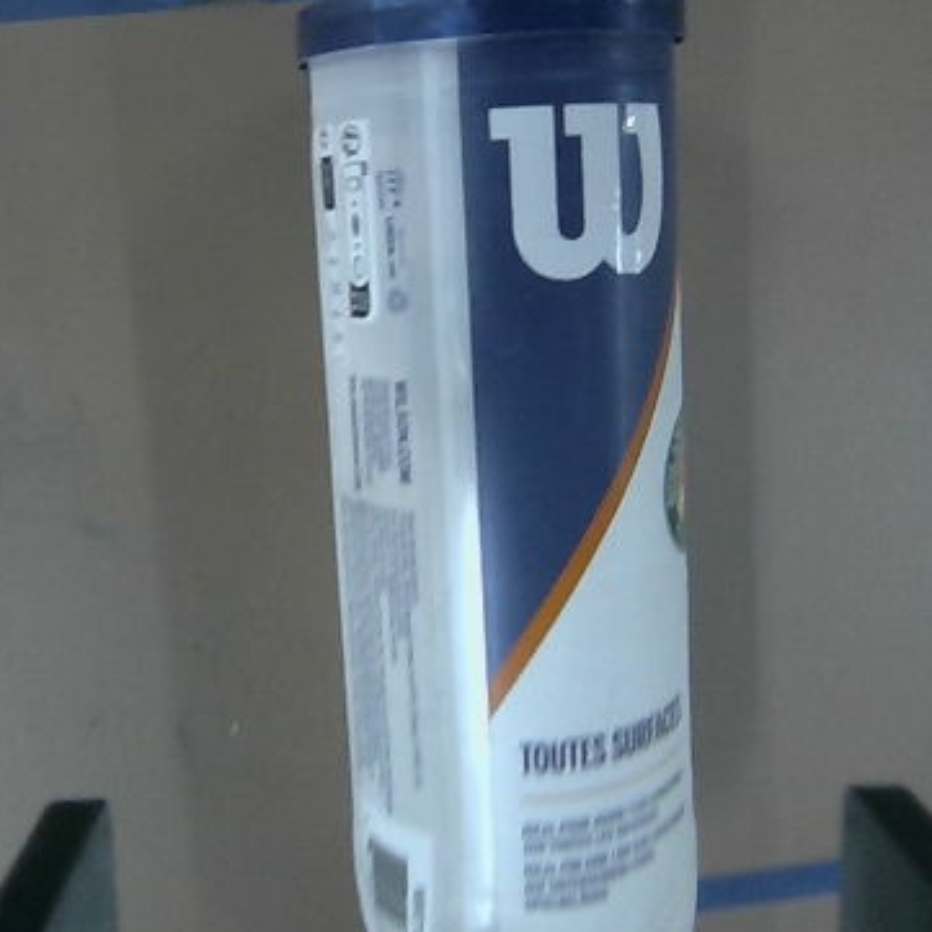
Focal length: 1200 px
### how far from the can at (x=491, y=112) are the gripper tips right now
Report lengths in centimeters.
Approximately 11.5 cm

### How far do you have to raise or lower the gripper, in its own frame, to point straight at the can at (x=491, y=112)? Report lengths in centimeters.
Up 10.0 cm

